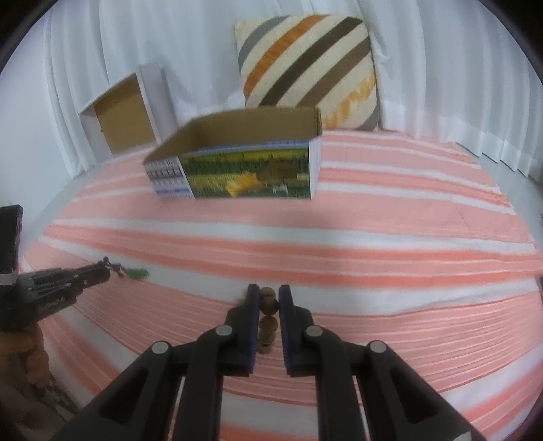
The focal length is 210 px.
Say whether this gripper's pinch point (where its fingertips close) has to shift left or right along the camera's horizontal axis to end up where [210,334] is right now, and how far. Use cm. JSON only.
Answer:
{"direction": "left", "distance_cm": 2.3}

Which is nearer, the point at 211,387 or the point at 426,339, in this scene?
the point at 211,387

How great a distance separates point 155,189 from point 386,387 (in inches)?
15.49

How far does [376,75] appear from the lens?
0.392 m

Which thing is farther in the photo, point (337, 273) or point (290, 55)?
point (290, 55)

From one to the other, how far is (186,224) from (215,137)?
26.2 centimetres

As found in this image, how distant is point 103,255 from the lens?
0.859 feet

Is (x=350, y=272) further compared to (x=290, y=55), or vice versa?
(x=290, y=55)

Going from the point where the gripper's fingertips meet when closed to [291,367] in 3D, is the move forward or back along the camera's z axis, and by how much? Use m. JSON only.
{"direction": "back", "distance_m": 0.068}

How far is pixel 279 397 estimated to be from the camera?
0.397 ft

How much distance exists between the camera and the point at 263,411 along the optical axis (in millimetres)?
113

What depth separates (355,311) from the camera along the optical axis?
0.540 ft

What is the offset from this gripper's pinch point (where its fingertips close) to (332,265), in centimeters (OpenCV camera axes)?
(6.5, -0.4, 7.5)

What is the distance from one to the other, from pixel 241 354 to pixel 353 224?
0.712 feet

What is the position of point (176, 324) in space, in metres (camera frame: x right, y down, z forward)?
(-0.088, 0.088, 0.175)

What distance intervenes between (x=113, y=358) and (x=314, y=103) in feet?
2.096

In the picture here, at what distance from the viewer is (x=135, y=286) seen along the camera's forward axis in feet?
0.696

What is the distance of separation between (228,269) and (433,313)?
0.717 feet

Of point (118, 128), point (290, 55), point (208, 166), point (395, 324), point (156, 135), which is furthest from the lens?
point (118, 128)

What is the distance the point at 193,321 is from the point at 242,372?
0.134m

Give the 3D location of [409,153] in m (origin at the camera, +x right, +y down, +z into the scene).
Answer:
(0.335, -0.190, 0.380)

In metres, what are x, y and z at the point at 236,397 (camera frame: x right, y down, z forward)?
(-0.024, 0.126, 0.124)

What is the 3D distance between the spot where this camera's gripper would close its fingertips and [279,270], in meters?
0.081

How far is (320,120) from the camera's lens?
29.4 cm

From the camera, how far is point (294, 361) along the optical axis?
63mm

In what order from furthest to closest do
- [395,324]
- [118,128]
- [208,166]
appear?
[118,128], [208,166], [395,324]

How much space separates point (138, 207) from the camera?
1.139ft
